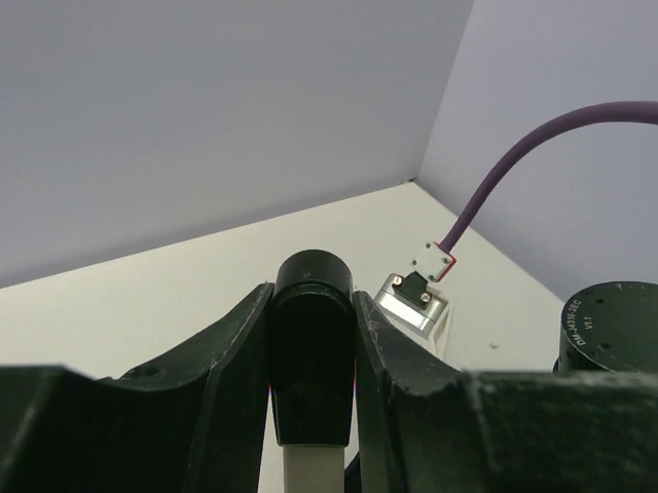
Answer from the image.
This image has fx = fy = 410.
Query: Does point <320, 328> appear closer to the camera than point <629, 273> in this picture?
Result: yes
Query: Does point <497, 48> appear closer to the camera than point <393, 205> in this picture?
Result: yes
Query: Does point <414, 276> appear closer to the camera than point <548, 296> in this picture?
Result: yes
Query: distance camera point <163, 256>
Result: roughly 61.4 cm
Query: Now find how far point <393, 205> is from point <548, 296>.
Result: roughly 31.7 cm
